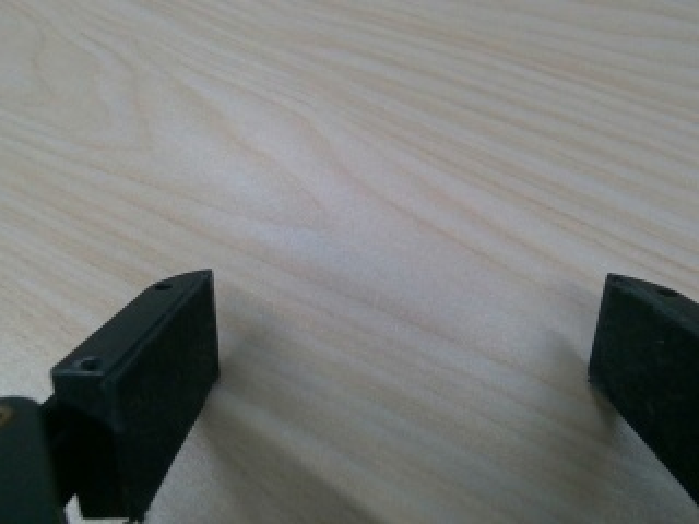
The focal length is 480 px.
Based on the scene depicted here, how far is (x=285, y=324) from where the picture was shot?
107 millimetres

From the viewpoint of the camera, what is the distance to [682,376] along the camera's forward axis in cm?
6.6

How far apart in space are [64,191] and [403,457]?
0.108 meters

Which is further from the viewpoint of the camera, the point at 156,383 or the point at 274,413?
the point at 274,413

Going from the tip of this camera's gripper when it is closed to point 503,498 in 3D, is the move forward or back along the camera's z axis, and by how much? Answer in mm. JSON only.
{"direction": "back", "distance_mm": 23}

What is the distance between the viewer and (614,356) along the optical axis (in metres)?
0.080

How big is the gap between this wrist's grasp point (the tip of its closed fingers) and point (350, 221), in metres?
0.021

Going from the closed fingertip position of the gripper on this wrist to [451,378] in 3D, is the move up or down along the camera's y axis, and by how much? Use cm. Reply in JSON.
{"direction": "down", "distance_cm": 1.8}

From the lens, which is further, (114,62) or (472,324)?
(114,62)

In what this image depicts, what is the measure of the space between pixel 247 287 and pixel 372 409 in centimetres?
4.0

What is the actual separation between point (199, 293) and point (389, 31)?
11.7cm

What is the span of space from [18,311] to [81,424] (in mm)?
67

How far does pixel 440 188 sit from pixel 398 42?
6.0 centimetres

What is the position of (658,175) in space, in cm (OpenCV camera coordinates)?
(8.3, -2.3, 12.5)

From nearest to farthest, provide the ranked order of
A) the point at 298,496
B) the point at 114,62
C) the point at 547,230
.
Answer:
the point at 298,496 < the point at 547,230 < the point at 114,62

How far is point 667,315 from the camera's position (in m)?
0.069

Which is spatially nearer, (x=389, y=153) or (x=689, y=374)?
(x=689, y=374)

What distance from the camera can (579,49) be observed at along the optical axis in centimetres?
15.0

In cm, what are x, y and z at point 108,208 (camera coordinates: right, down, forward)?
(-6.2, -1.4, 12.3)

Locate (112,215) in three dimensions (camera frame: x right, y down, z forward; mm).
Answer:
(-61, -12, 122)

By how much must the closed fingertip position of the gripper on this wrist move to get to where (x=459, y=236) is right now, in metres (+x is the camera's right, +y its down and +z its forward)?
(0.016, -0.013, 0.005)

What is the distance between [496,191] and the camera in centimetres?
12.4

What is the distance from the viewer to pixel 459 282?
11.1 centimetres

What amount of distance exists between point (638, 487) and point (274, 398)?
0.240 feet

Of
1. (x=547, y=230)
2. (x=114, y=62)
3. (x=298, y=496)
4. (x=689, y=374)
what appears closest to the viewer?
(x=689, y=374)

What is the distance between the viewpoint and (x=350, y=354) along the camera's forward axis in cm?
10.3

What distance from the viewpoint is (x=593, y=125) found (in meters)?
0.134
